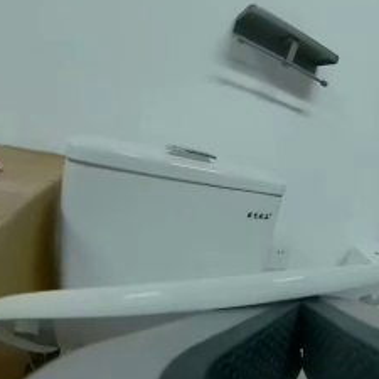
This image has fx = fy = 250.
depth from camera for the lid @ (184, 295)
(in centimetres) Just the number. 9.9
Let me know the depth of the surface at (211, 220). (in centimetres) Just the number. 41.7
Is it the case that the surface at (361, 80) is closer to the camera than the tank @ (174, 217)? nope
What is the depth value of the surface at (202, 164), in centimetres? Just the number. 42.2
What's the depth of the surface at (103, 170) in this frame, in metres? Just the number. 0.373
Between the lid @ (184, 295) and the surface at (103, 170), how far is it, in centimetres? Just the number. 30.4
